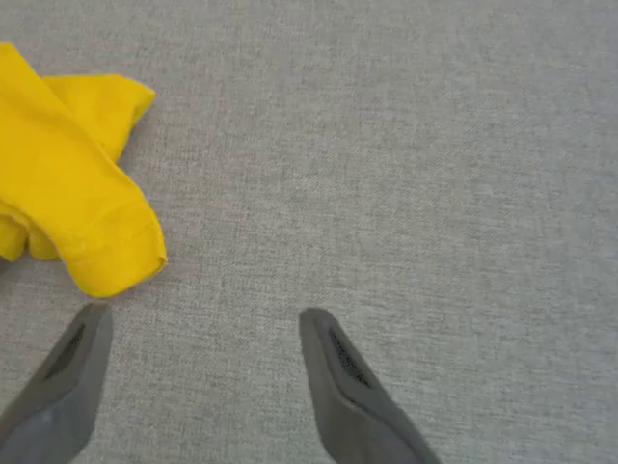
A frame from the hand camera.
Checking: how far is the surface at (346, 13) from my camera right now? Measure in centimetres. 22 centimetres from the camera.
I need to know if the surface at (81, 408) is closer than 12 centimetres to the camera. yes
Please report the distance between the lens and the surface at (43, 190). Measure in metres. 0.13 metres or so.
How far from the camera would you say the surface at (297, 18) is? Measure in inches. Somewhere near 9 inches.
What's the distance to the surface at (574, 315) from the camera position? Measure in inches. Depth: 7 inches.
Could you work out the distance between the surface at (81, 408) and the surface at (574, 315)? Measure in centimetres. Just about 15 centimetres.
